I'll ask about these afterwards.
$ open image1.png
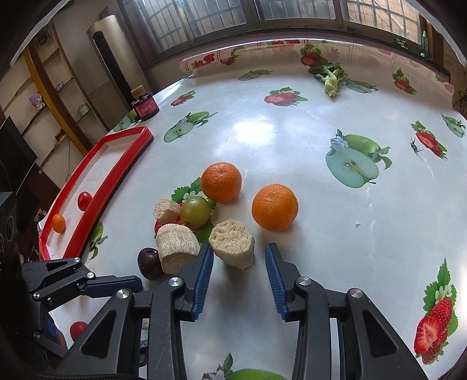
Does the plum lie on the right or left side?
left

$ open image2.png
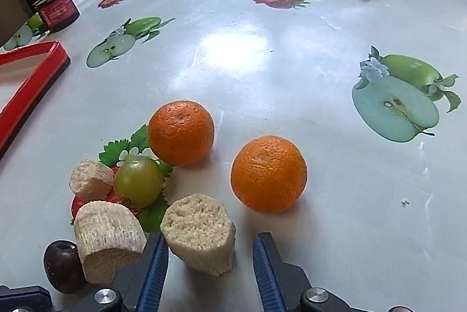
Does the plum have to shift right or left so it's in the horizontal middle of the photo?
right

